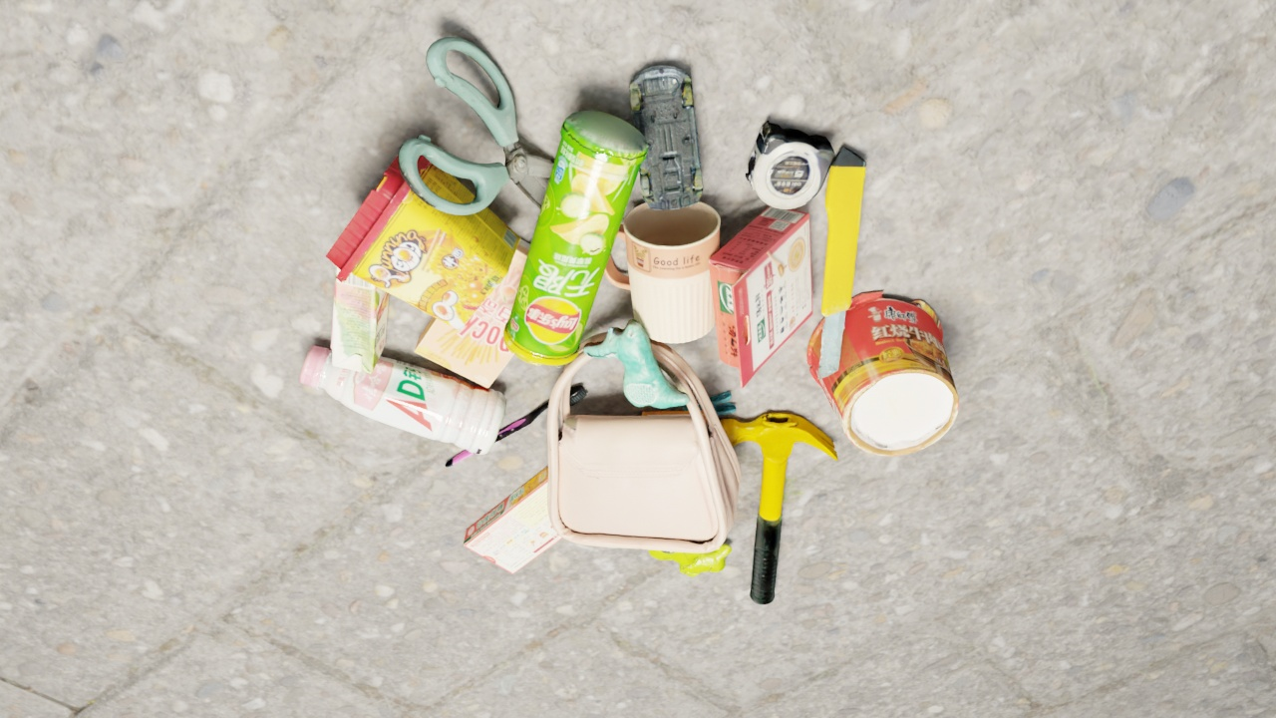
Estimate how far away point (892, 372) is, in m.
0.838
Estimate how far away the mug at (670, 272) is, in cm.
82.6
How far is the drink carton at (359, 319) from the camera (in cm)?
84.7
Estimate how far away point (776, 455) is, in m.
1.045
